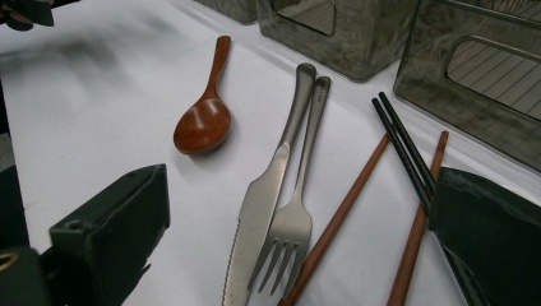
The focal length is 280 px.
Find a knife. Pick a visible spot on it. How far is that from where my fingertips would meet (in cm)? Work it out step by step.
Where the fingertips would meet: pixel (292, 169), depth ≈ 11.2 cm
Knife: pixel (258, 207), depth ≈ 16.8 cm
Forward = object depth - fingertip depth = 16.8 - 11.2 = 5.6 cm
Right of the fingertips ≈ -1.6 cm
Down from the fingertips ≈ 2.6 cm
Straight-line distance = sqrt(forward^2 + right^2 + down^2) = sqrt(5.6^2 + (-1.6)^2 + 2.6^2) = 6.4 cm
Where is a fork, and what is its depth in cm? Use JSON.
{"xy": [290, 231], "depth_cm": 15.6}
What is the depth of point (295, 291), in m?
0.136
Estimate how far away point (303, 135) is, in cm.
20.5
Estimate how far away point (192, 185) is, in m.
0.187
